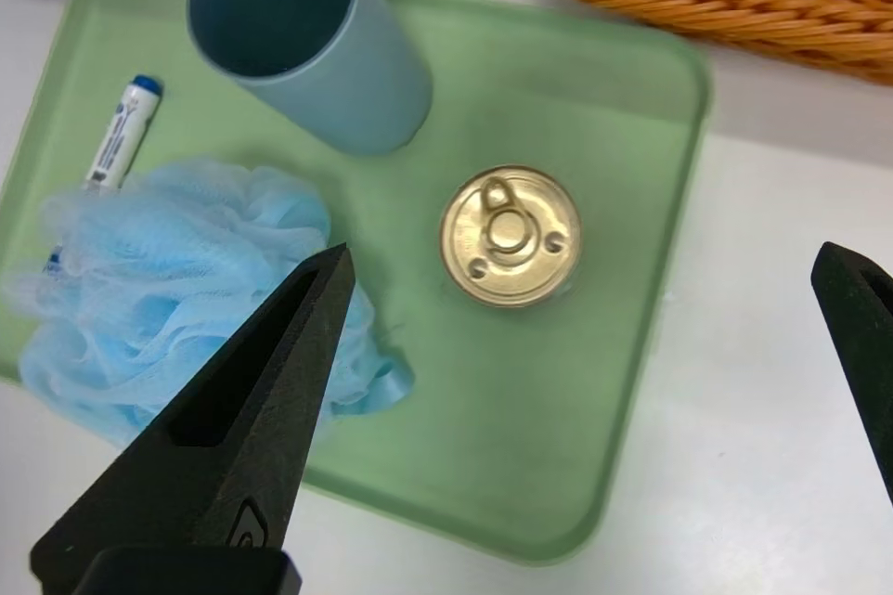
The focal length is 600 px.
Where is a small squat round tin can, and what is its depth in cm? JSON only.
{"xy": [510, 221], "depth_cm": 27.6}
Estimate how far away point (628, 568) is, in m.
0.282
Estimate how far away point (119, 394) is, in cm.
21.9
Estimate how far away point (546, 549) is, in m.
0.288
